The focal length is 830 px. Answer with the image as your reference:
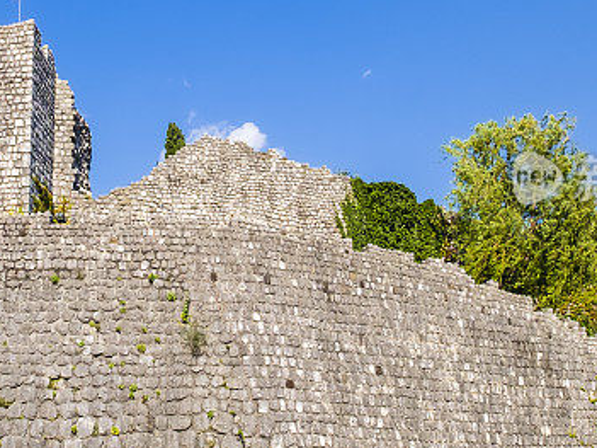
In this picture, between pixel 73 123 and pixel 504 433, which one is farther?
pixel 73 123

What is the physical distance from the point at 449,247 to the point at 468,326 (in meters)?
12.0

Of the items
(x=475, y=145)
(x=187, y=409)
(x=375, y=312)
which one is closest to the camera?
(x=187, y=409)

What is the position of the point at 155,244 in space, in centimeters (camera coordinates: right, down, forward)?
(-274, 39, 1575)

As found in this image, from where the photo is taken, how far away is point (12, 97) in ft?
83.0

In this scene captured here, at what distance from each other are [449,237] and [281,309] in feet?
54.5

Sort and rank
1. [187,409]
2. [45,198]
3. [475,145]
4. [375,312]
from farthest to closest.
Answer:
[475,145], [45,198], [375,312], [187,409]

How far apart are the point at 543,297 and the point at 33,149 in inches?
727

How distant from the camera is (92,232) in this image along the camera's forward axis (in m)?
15.5

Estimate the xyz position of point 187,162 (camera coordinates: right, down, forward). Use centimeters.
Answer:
(-373, -205, 2763)

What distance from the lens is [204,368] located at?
49.1ft

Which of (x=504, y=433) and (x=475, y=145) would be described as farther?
(x=475, y=145)

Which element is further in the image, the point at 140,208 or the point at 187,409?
the point at 140,208

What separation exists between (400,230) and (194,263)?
13.1m

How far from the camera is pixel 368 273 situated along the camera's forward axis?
59.0 ft

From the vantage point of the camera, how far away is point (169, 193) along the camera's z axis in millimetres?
26996

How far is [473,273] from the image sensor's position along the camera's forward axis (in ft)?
98.6

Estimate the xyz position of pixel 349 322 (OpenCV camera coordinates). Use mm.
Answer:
(994, 1982, 17172)

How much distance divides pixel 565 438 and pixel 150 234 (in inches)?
424

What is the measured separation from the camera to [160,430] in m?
14.2

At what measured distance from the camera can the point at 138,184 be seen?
26.8 metres

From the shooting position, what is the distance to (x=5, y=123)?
82.4 feet

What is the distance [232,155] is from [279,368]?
537 inches
